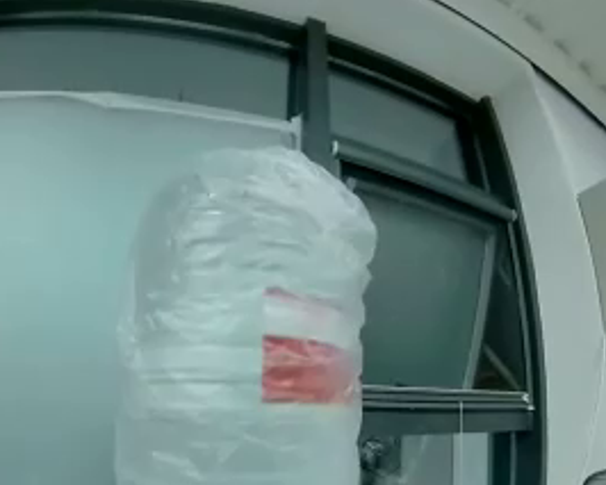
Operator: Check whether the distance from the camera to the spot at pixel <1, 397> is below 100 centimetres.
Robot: yes
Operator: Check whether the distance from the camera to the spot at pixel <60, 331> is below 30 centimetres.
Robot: no
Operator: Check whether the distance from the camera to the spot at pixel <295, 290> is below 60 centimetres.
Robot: yes
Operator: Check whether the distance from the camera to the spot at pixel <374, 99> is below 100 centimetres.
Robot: no
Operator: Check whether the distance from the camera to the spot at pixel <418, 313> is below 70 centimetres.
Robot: no
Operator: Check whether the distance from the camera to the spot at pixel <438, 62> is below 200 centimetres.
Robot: yes
